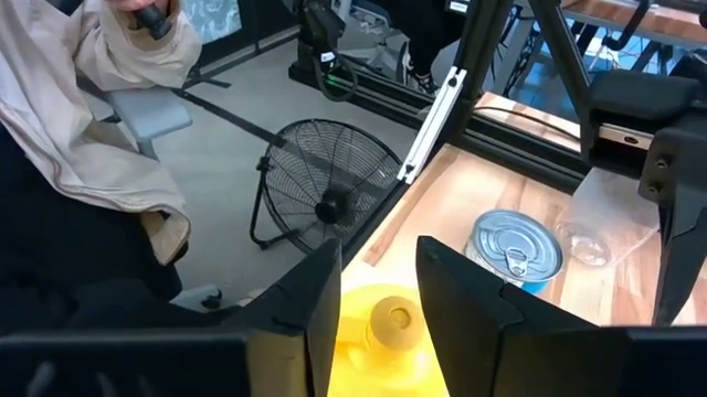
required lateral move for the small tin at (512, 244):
right
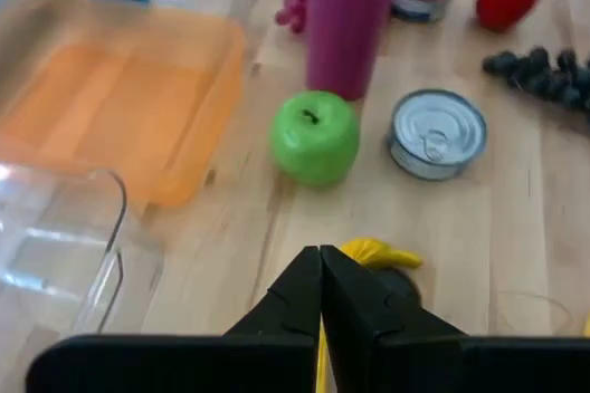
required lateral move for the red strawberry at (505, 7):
right
